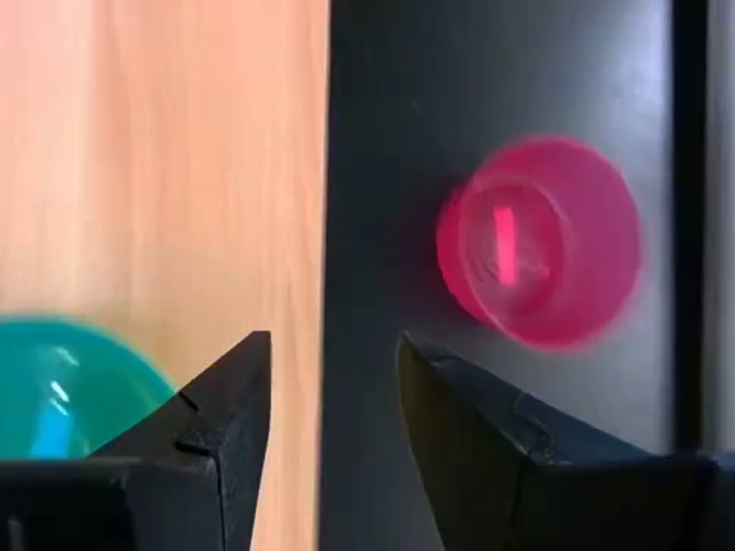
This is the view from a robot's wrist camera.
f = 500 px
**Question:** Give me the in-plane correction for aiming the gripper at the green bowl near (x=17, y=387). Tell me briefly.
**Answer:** Approximately 120 millimetres to the left and 55 millimetres down.

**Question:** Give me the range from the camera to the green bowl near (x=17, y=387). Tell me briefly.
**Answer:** Roughly 195 millimetres.

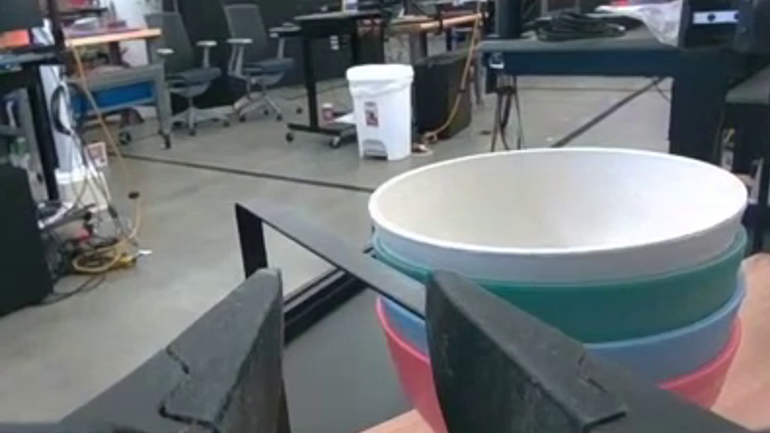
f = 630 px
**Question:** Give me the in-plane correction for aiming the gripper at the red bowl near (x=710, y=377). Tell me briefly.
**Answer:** Approximately 149 millimetres to the right and 97 millimetres down.

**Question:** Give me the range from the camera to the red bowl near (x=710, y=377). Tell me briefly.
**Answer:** Roughly 242 millimetres.

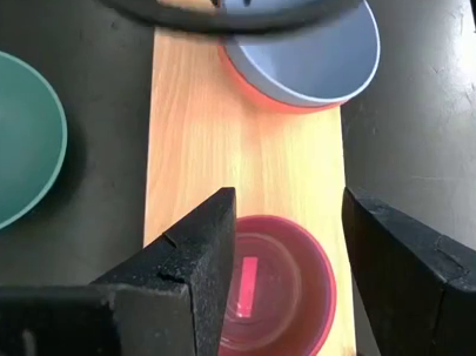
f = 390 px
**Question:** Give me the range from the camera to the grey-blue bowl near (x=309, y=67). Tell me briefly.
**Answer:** Roughly 395 millimetres.

